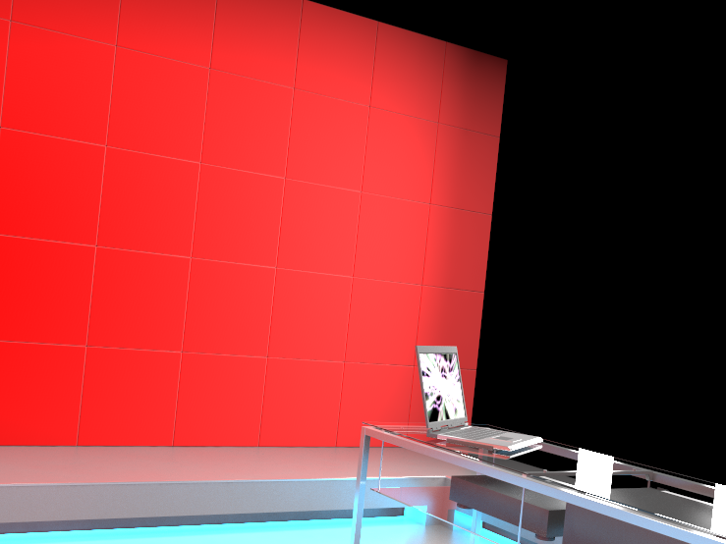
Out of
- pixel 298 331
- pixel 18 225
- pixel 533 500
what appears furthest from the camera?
pixel 298 331

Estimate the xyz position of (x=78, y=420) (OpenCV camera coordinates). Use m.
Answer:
(-1.41, 0.74, 4.26)

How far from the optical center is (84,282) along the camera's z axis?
4.27m

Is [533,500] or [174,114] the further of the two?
[174,114]

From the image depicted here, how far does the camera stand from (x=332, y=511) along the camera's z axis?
435cm

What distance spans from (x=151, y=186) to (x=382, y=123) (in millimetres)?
1469

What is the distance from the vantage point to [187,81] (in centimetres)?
453

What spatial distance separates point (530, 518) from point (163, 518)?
79.9 inches

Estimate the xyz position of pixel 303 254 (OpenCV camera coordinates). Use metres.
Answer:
(-0.34, -0.10, 4.91)

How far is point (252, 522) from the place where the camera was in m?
4.11

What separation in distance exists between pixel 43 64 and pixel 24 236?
0.83m

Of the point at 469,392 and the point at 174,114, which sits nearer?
the point at 174,114

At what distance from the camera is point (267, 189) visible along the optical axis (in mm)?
4790

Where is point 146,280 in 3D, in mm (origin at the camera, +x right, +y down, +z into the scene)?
(-1107, 43, 4434)

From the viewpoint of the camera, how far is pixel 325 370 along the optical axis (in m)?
5.00

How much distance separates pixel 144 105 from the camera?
4420 millimetres

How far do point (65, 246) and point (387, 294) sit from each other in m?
1.91

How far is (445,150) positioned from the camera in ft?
17.8

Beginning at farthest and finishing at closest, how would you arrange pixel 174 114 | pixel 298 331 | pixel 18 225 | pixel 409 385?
pixel 409 385
pixel 298 331
pixel 174 114
pixel 18 225

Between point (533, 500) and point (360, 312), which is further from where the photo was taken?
point (360, 312)

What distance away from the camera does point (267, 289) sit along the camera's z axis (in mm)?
4798

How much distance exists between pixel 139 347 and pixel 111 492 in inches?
40.3

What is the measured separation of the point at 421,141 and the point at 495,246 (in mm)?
828
